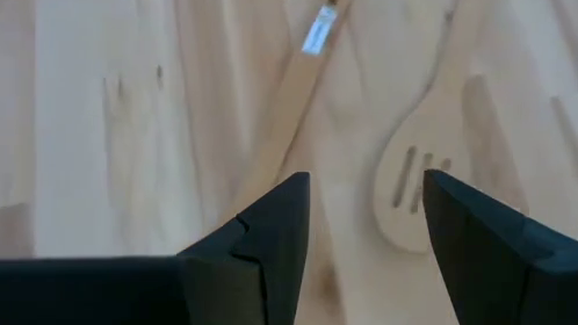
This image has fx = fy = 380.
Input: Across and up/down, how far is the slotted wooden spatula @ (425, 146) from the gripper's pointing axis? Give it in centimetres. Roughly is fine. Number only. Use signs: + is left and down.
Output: [-5, 5]
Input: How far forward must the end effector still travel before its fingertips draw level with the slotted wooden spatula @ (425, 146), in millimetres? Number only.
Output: 139
